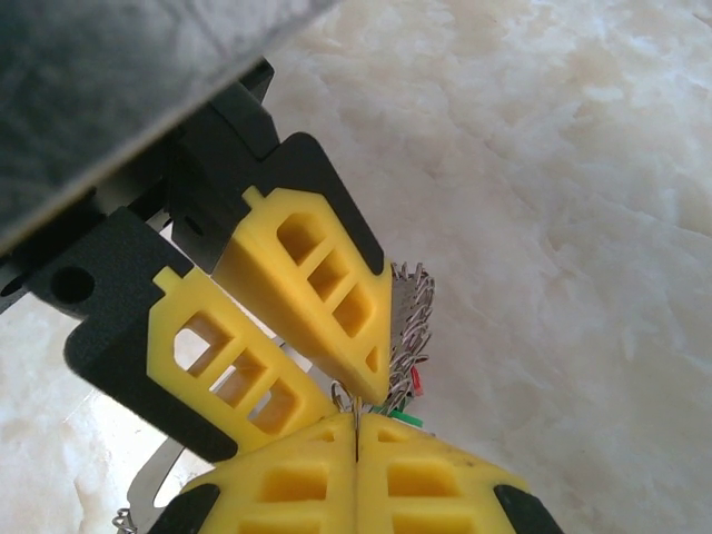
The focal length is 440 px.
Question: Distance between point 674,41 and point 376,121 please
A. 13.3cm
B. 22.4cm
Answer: B

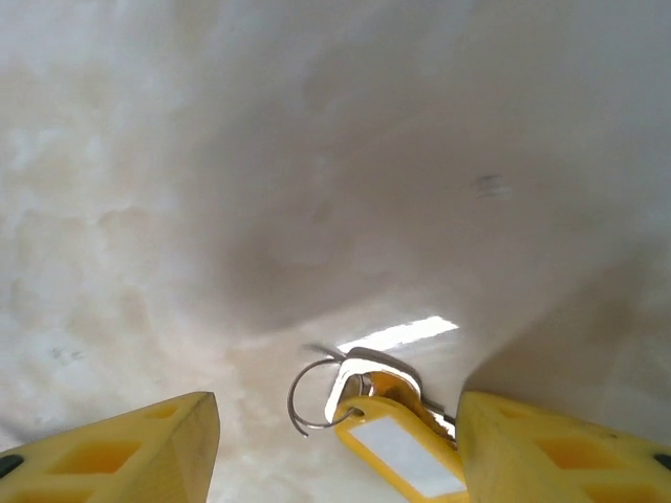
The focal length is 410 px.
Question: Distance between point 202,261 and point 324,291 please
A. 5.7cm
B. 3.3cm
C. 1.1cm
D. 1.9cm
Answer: B

